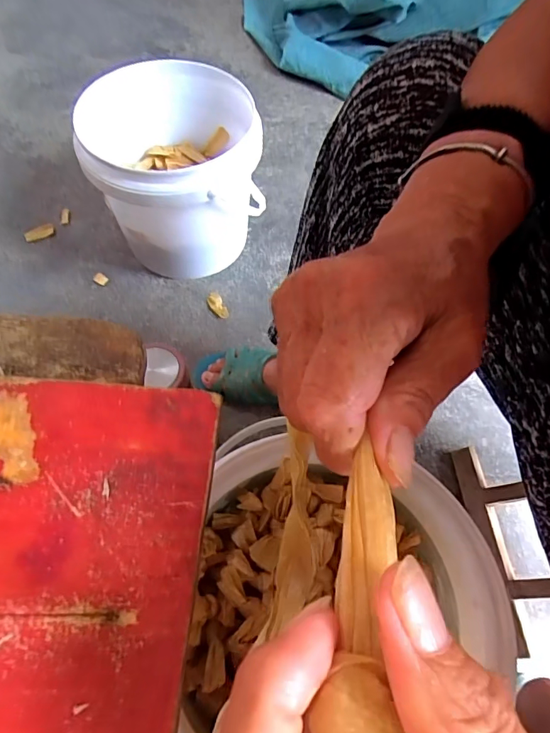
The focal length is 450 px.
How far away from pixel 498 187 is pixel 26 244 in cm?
77.9

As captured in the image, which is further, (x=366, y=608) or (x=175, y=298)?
(x=175, y=298)

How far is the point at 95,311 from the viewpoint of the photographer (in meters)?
0.711

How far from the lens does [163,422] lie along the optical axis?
6.78 inches

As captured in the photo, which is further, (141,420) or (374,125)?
(374,125)

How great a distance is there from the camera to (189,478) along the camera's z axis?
0.163m

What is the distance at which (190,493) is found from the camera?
160mm

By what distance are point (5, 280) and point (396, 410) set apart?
0.757 meters

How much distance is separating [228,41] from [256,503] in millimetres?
1098

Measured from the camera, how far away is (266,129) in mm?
935

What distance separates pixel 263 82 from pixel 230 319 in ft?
2.110

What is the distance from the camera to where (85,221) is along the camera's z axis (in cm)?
79.3

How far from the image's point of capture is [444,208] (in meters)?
0.189

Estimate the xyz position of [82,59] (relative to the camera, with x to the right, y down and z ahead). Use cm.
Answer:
(-42.3, -67.5, 97.2)

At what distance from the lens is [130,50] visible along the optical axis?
3.440ft

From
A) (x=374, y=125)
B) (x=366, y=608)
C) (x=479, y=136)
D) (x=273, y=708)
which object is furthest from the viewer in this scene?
(x=374, y=125)

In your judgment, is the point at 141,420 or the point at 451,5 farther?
the point at 451,5

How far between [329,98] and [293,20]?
0.590 ft

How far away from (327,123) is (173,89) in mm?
394

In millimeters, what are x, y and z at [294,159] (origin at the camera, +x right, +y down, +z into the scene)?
(39, -415, 894)

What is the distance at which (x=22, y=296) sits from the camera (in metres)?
0.704

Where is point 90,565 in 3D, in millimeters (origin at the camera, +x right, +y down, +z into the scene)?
(-61, 66, 148)

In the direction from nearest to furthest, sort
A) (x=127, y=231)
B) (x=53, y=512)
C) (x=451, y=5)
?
1. (x=53, y=512)
2. (x=127, y=231)
3. (x=451, y=5)
